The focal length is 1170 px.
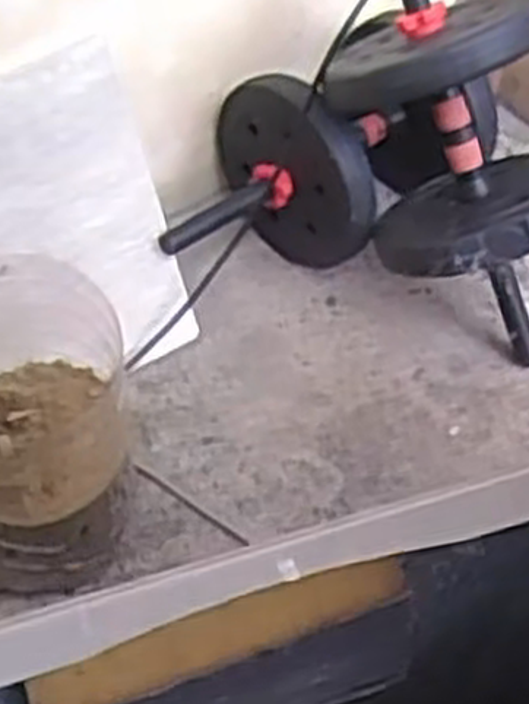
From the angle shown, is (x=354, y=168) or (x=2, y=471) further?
(x=354, y=168)

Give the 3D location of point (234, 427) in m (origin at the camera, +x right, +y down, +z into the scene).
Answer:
(-0.030, 0.075, 1.163)

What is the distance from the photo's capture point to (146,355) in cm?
119.9

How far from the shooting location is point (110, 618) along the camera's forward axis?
21.1cm

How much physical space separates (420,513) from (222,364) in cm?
98.0

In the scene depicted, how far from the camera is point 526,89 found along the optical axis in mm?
1412

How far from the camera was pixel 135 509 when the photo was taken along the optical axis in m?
1.092

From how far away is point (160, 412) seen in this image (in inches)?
45.98

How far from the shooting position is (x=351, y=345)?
4.074 feet

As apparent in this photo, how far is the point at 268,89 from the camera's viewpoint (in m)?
1.175

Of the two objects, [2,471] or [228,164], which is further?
[228,164]

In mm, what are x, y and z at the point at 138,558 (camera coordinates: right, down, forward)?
(-116, 190, 1070)

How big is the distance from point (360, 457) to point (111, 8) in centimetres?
48.8

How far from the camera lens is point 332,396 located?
3.934ft

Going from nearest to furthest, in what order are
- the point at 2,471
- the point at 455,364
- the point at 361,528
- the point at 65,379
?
1. the point at 361,528
2. the point at 2,471
3. the point at 65,379
4. the point at 455,364

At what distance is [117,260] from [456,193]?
1.121ft

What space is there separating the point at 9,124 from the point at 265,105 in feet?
0.882

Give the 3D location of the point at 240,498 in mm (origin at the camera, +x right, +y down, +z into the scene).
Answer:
(-24, 139, 1115)

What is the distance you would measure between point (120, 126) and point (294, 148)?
0.177m

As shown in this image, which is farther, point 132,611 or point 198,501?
point 198,501

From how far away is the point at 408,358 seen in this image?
4.063ft

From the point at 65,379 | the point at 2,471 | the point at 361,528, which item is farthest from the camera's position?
the point at 65,379

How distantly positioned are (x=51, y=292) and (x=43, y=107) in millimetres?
188
